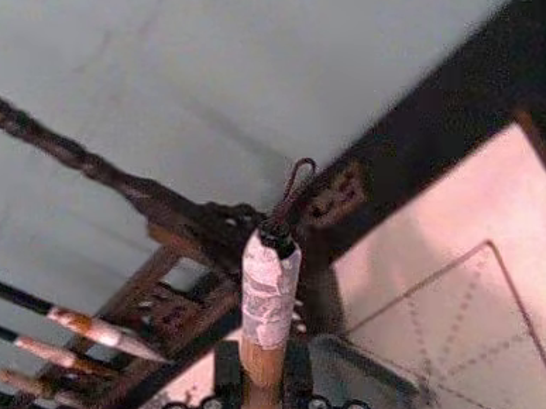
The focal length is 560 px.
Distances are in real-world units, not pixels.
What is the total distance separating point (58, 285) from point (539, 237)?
41.9 cm

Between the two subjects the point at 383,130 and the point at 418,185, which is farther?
the point at 383,130

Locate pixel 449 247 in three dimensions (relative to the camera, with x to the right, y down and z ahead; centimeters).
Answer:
(8.8, 2.1, 28.7)

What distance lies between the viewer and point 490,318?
25.1cm

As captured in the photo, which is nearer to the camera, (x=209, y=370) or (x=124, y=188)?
(x=124, y=188)

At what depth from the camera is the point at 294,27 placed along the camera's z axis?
1.154 ft

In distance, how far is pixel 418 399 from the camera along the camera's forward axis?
261 millimetres

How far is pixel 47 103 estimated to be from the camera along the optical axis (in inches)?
14.92

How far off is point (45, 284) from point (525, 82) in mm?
432

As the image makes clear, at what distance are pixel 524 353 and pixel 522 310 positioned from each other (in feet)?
0.059

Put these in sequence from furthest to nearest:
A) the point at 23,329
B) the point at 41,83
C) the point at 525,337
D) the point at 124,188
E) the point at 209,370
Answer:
the point at 23,329, the point at 209,370, the point at 41,83, the point at 124,188, the point at 525,337

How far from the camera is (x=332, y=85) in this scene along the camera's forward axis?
0.383m

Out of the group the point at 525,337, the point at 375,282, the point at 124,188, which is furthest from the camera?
the point at 375,282

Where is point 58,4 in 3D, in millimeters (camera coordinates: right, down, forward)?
(-133, -124, 330)

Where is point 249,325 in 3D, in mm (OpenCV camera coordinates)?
(-7, 33, 152)

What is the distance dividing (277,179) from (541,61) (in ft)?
0.672

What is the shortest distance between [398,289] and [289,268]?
0.574 feet

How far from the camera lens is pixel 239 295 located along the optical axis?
303 millimetres

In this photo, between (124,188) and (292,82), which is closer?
(124,188)

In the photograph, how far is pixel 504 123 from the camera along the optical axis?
0.977ft

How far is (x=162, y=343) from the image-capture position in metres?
0.355

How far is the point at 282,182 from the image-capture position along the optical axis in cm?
44.1

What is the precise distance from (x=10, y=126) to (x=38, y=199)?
212 millimetres
